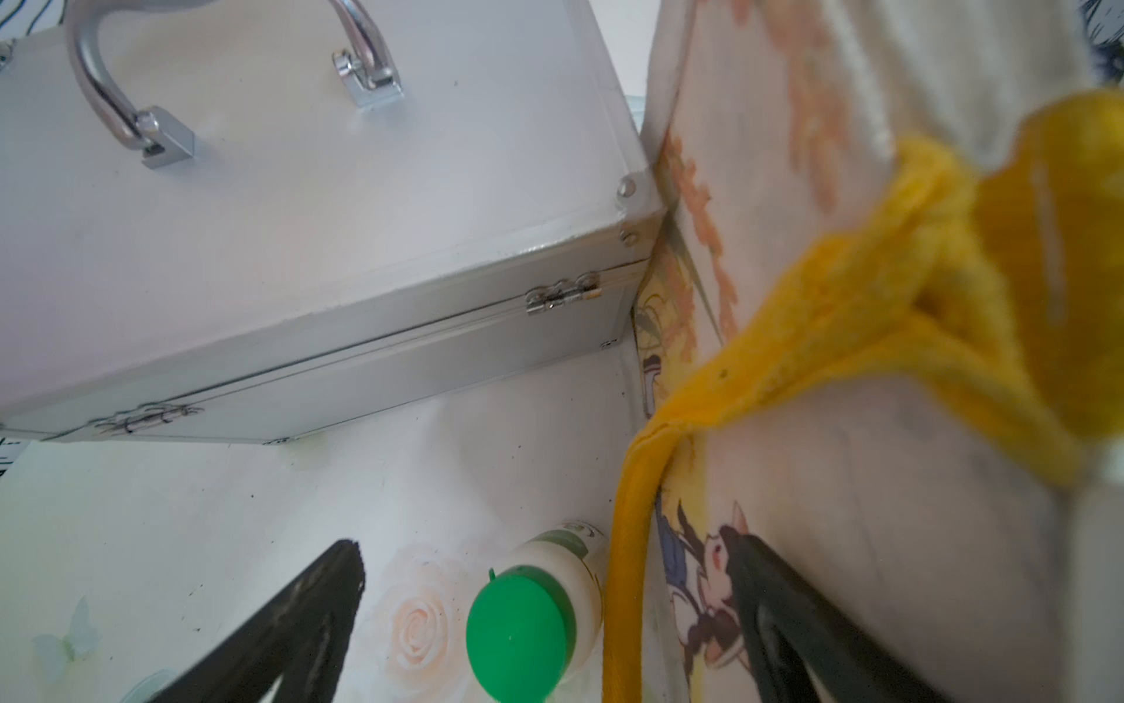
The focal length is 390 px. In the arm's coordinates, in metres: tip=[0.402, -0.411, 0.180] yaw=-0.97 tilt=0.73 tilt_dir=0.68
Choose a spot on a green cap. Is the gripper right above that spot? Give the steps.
Green cap: pixel (521, 633)
Going straight down, the gripper lands at: (569, 494)
Error right in the image ≈ -0.015 m
Error up in the image ≈ -0.037 m
Image right, in the arm's axes = (cos(yaw), sin(yaw)) = (cos(-0.97), sin(-0.97)) = (0.565, -0.825)
Image up, in the arm's axes = (-sin(yaw), cos(yaw)) = (0.825, 0.565)
Move = error right × image right + error up × image up = -0.015 × (0.565, -0.825) + (-0.037) × (0.825, 0.565) = (-0.039, -0.009) m
New position = tip + move = (0.402, -0.411) + (-0.039, -0.009) = (0.363, -0.420) m
Distance to move = √((-0.039)² + (-0.009)²) = 0.040 m
Lined up (within 0.02 m)? 0.040 ≥ 0.02, so no
